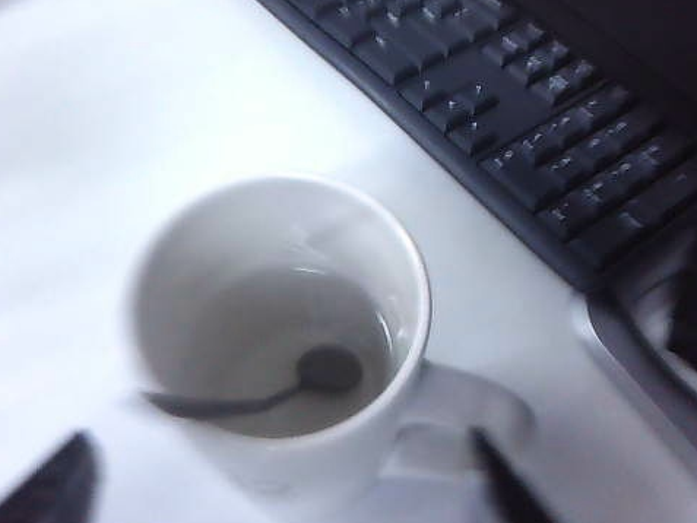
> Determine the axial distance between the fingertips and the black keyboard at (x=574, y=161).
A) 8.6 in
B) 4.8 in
A
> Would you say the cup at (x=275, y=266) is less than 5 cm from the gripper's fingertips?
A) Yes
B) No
B
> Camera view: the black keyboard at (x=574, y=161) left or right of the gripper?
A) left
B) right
B
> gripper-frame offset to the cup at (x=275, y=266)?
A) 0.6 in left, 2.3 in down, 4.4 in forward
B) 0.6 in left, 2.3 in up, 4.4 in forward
A
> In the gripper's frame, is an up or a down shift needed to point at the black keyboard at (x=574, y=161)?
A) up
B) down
B
